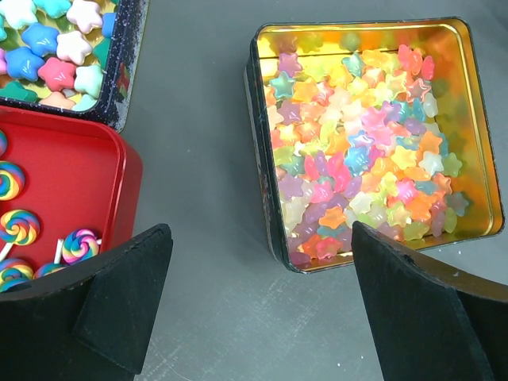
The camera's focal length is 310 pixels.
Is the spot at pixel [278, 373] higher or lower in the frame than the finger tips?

lower

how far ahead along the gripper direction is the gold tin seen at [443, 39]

177 mm

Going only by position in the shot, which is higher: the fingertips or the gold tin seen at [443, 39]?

the gold tin seen at [443, 39]

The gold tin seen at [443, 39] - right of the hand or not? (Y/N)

Y

